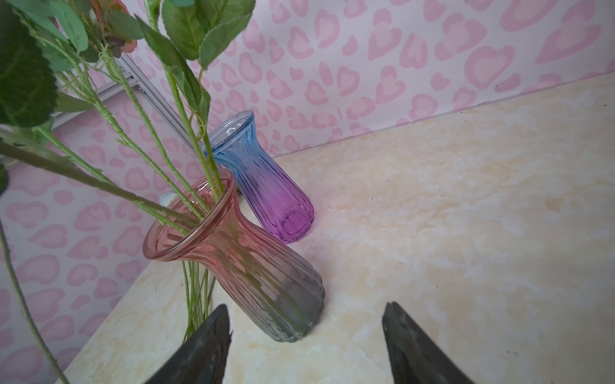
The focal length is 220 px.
the vase seen at (270,280) horizontal offset from tool tip (centimetres; positive means left): 4
